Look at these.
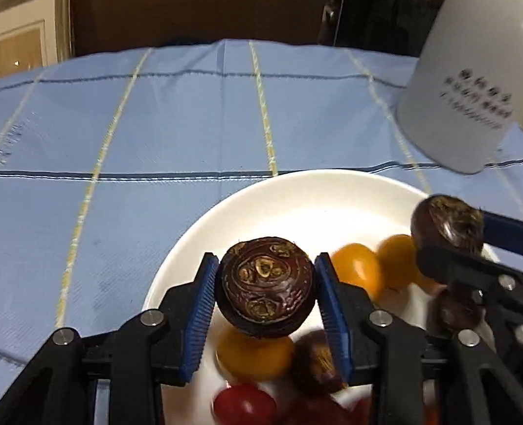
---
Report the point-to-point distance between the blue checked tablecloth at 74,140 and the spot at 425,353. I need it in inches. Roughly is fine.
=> Around 13 inches.
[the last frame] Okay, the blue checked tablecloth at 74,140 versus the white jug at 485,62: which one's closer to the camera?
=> The white jug.
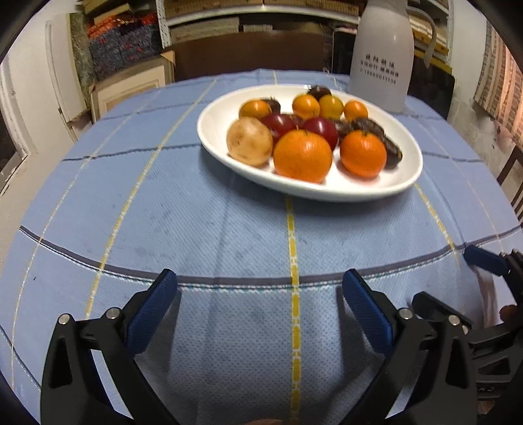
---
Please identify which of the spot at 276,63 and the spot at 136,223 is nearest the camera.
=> The spot at 136,223.
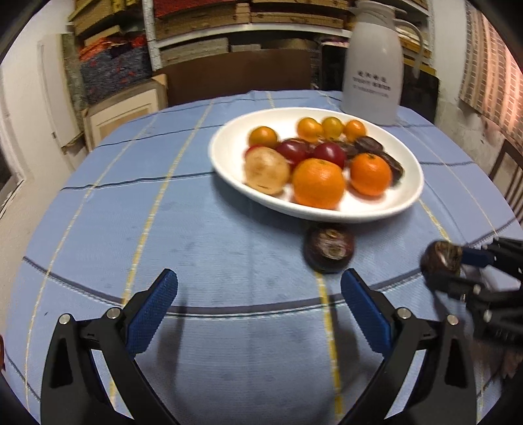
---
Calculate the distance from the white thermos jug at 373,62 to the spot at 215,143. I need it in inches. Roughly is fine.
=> Around 14 inches.
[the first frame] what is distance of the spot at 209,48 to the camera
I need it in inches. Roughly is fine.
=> Around 15 inches.
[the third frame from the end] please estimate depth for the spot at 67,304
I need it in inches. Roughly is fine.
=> Around 7 inches.
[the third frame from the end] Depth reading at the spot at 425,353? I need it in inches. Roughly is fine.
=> Around 3 inches.
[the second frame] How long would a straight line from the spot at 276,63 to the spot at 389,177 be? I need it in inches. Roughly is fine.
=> Around 41 inches.
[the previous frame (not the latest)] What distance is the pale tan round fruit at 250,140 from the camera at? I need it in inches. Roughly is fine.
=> Around 6 inches.
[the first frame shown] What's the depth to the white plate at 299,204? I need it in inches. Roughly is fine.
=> Around 8 inches.
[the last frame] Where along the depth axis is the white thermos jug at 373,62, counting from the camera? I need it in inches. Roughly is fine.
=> Around 10 inches.
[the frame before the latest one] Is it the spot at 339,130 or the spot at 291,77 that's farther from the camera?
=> The spot at 291,77.
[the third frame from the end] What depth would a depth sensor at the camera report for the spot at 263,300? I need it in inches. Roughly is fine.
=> Around 4 inches.
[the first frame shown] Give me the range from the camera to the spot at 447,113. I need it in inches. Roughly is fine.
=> Around 10 inches.
